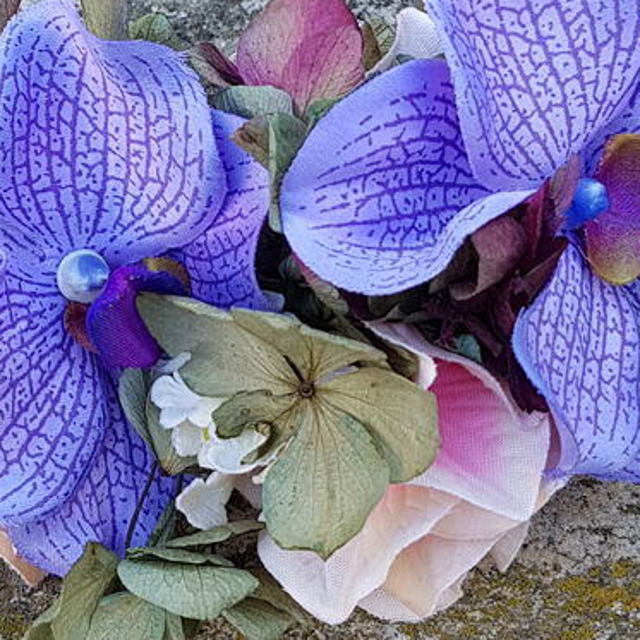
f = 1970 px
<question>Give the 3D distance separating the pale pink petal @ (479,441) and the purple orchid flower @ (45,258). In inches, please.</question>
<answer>About 2.8 inches</answer>
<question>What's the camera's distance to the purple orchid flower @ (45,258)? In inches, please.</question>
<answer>About 11.9 inches</answer>
